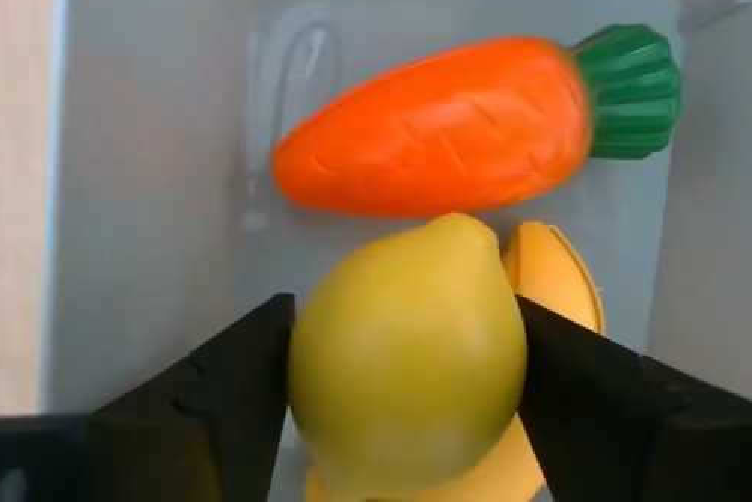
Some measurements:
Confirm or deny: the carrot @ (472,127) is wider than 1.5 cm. yes
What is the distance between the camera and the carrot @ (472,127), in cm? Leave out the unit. 9.9
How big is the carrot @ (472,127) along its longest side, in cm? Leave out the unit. 8.8
